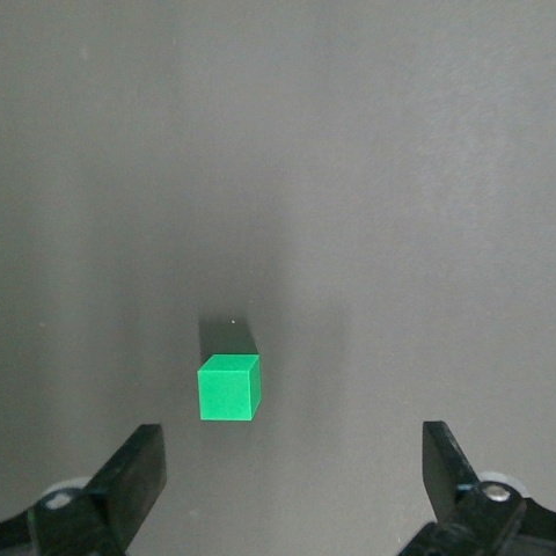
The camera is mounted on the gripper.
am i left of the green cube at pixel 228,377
No.
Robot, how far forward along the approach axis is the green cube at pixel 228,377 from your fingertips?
About 0.131 m.
